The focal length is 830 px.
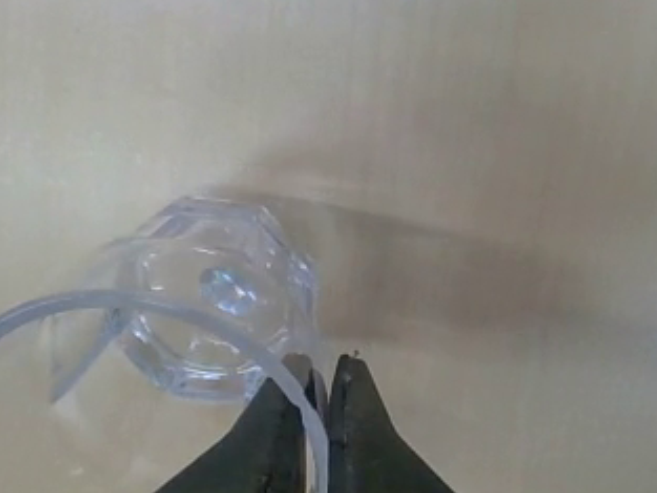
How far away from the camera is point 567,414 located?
200 mm

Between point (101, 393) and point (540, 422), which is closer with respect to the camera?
point (540, 422)

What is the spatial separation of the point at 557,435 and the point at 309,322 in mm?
68

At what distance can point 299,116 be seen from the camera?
0.20 meters

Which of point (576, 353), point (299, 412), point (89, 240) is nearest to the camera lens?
point (299, 412)

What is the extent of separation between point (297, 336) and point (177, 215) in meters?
0.04

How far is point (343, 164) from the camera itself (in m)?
0.20

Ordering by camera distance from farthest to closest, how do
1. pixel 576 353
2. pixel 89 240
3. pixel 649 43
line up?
1. pixel 89 240
2. pixel 576 353
3. pixel 649 43

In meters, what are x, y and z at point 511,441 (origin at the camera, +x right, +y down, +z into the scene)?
(0.046, 0.049, 0.207)

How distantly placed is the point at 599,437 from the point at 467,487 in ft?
0.12

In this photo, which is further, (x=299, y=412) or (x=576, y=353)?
(x=576, y=353)

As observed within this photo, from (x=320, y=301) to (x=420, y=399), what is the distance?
3.6 centimetres

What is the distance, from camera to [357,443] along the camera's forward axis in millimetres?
100

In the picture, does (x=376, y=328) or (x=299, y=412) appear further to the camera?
(x=376, y=328)

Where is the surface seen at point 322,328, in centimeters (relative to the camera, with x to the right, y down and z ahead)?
(-0.1, 2.1, 21.2)

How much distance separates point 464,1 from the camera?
0.595ft

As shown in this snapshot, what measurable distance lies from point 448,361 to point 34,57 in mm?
130

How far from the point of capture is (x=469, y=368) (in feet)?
0.67

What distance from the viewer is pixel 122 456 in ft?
0.78

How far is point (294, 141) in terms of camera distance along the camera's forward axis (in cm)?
20.1

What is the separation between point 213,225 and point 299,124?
0.114 ft

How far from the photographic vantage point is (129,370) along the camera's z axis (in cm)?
22.8

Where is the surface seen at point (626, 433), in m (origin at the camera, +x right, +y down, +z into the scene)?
(0.072, 0.045, 0.198)
